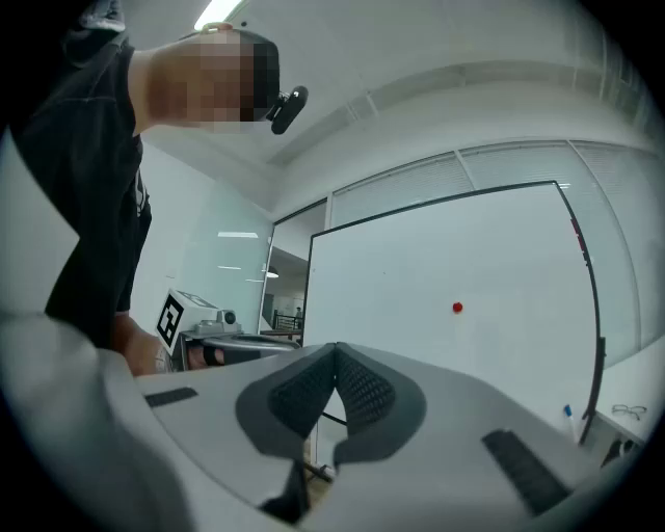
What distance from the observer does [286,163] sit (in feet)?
7.369

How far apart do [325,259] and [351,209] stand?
69.6 cm

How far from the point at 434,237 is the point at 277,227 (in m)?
1.881

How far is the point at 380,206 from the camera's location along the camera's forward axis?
113.0cm

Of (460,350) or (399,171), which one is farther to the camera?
(399,171)

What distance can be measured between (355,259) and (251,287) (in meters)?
1.444

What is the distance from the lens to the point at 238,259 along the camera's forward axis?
5.177ft

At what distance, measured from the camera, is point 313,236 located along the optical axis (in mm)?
909

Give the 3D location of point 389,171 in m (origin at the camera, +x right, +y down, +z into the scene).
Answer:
(0.453, -0.764, 1.128)

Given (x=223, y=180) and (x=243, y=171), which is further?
(x=243, y=171)

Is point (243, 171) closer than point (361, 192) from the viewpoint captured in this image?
No

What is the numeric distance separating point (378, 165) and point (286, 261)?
1601 millimetres

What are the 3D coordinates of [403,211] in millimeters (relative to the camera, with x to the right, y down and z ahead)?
(293, -227, 604)

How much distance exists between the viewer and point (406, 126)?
1.141 metres

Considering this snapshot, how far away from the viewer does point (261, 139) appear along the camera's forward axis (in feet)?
5.932

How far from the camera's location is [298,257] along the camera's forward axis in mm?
2156

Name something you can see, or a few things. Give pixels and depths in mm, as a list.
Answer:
- magnet [457, 307]: 403 mm
- whiteboard [416, 271]: 515 mm

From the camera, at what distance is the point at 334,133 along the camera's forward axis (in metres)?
1.793
